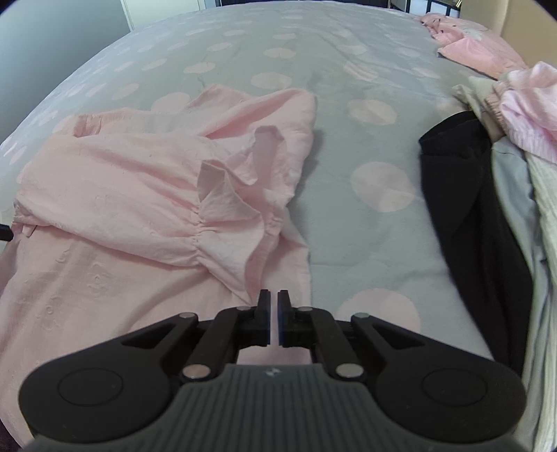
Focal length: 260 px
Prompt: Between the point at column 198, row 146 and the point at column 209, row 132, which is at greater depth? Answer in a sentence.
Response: The farther one is the point at column 209, row 132.

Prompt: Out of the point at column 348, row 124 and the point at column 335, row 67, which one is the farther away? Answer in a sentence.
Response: The point at column 335, row 67 is more distant.

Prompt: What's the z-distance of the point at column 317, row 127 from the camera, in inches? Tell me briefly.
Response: Depth: 12.1 inches.

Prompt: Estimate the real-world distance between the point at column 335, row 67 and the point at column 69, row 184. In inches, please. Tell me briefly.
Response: Somewhere around 18.5 inches.

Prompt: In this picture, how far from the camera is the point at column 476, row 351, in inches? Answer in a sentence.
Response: It's 6.2 inches away.

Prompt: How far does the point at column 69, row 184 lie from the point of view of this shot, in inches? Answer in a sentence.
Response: The depth is 9.3 inches.

